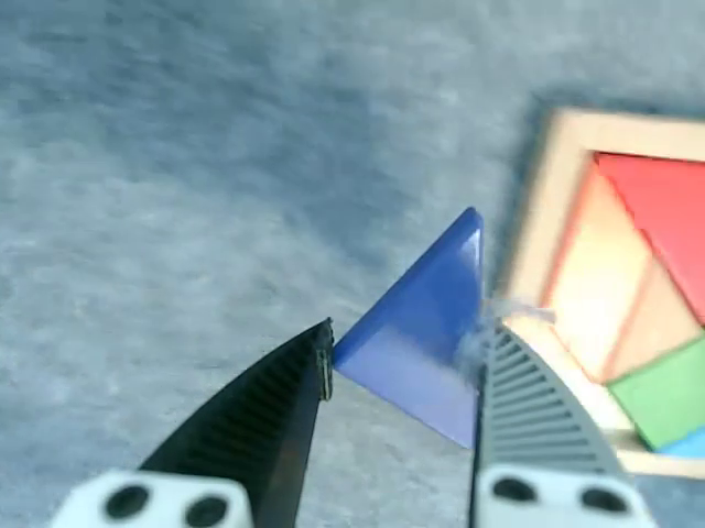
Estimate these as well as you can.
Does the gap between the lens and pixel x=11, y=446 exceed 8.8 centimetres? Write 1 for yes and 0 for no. 1
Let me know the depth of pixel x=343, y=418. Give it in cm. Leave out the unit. 18.5
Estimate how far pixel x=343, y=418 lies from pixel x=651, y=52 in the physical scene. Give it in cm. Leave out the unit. 15.0
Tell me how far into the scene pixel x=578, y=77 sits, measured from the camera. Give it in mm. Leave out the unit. 134
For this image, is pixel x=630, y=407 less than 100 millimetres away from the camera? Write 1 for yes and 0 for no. 0
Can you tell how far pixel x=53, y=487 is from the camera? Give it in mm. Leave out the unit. 206
